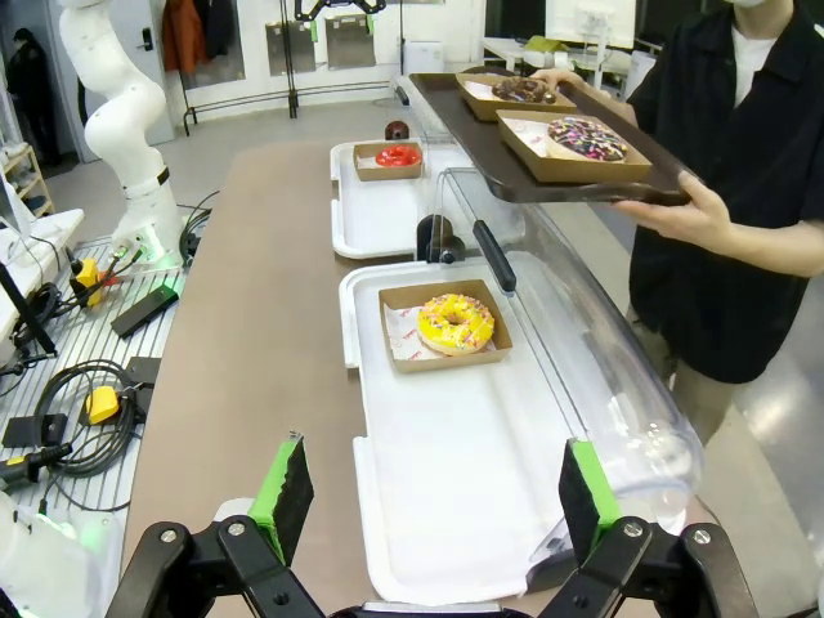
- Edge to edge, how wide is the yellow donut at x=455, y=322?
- 9.0 centimetres
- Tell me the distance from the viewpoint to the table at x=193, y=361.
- 56.5 centimetres
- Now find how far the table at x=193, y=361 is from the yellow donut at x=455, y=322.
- 34.2 centimetres
